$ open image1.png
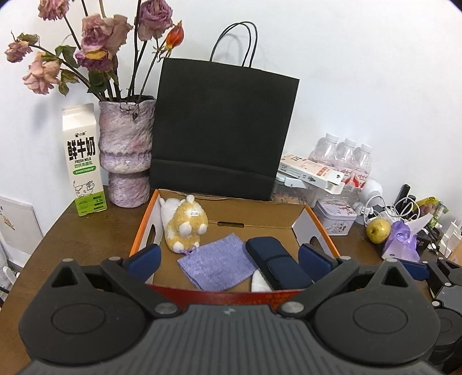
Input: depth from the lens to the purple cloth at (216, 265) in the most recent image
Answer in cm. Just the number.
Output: 35.5
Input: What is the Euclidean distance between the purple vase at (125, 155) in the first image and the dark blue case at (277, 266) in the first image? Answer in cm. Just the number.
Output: 34.5
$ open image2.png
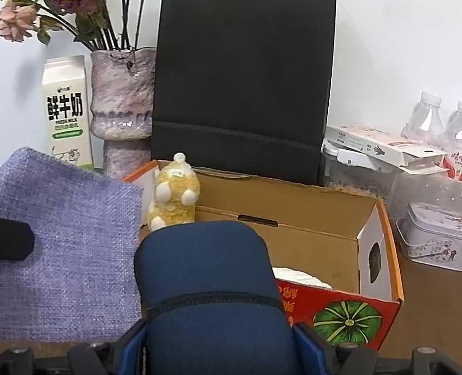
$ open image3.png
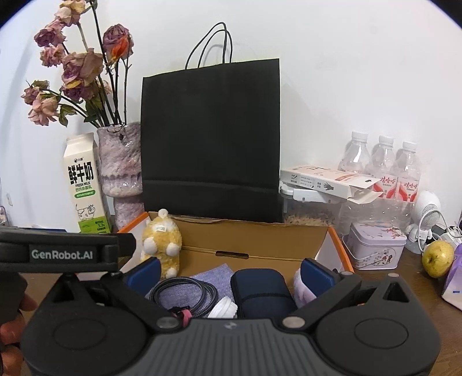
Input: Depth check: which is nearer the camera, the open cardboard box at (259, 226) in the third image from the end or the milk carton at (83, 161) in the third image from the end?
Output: milk carton
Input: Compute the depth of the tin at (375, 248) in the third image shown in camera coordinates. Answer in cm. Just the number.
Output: 29.6
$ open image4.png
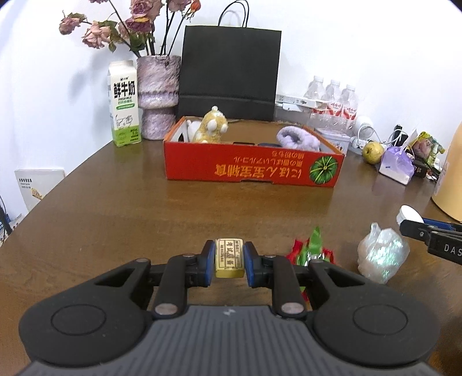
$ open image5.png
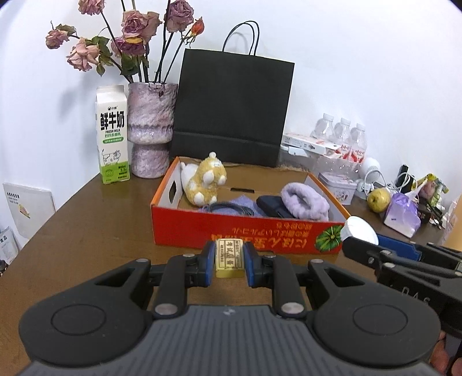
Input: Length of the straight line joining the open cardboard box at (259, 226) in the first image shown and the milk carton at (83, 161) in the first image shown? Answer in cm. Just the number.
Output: 40.4
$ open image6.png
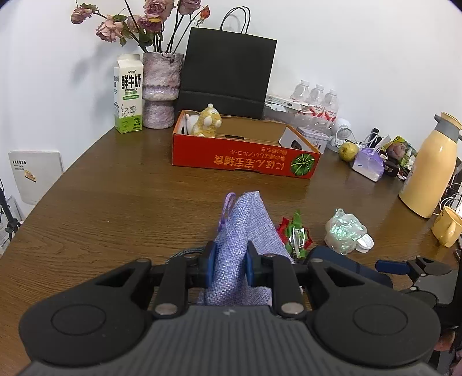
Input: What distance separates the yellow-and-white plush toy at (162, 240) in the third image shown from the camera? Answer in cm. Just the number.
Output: 26.2
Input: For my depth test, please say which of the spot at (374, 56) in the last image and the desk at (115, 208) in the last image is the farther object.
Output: spot at (374, 56) in the last image
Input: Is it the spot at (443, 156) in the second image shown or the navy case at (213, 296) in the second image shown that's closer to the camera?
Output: navy case at (213, 296) in the second image shown
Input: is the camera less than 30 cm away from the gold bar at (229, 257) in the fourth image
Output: Yes
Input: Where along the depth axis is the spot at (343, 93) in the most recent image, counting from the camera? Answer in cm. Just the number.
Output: 69.6
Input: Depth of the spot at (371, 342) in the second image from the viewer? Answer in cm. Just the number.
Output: 26.8
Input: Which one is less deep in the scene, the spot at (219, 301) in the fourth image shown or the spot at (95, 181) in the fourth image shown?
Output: spot at (219, 301) in the fourth image shown
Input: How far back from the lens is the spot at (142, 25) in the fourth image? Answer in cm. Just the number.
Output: 35.0
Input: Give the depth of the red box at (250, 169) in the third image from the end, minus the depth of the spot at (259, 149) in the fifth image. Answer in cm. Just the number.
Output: -12.8
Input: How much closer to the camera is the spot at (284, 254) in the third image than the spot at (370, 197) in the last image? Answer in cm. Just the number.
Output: 13.0
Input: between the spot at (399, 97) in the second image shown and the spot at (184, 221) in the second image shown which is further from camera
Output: spot at (399, 97) in the second image shown
